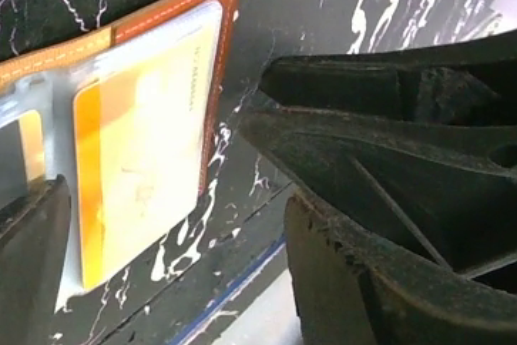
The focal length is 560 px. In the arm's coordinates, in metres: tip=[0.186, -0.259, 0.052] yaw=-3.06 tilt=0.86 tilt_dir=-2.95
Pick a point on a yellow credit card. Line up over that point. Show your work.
Yellow credit card: pixel (138, 117)
Where the gripper would land: (110, 146)
Offset right in the picture ≈ 0.012 m
Offset up in the picture ≈ 0.002 m
Picture right, in the arm's axes = (cos(yaw), sin(yaw)) = (cos(-3.06), sin(-3.06)) = (-0.997, -0.082)
Picture up, in the arm's axes = (-sin(yaw), cos(yaw)) = (0.082, -0.997)
Move = offset right × picture right + offset up × picture up = 0.012 × (-0.997, -0.082) + 0.002 × (0.082, -0.997) = (-0.012, -0.003) m
New position = tip + move = (0.186, -0.259) + (-0.012, -0.003) = (0.174, -0.262) m
Length of the move = √((-0.012)² + (-0.003)²) = 0.012 m
Lined up to begin with (within 0.02 m)? 0.012 < 0.02, so yes
